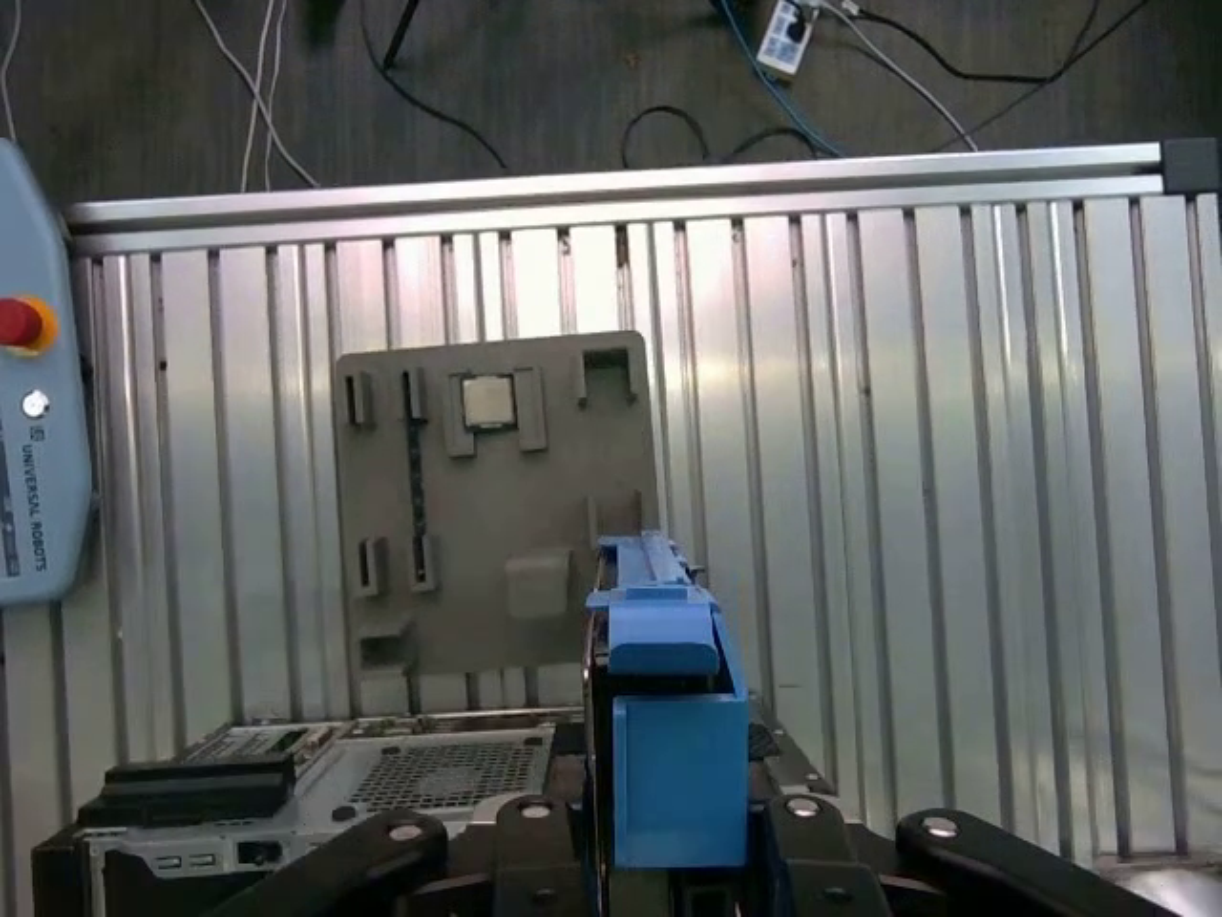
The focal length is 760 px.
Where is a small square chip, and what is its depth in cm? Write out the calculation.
Pixel: (487, 400)
Edges: (462, 405), (514, 400)
Apparent span = √((514 − 462)² + (405 − 400)²) = 52 px
Real span ≈ 3.4 cm
Distance = focal length × real span / apparent span = 760 × 3.4 / 52 = 49.7 cm
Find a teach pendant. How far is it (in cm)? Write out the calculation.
Pixel: (39, 461)
Edges: (46, 201), (46, 602)
Apparent span = 602 − 201 = 401 px
Real span ≈ 25.5 cm
Distance = focal length × real span / apparent span = 760 × 25.5 / 401 = 48.3 cm
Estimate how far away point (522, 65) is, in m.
1.368
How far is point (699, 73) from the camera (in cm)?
137.1
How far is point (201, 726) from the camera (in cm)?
50.8
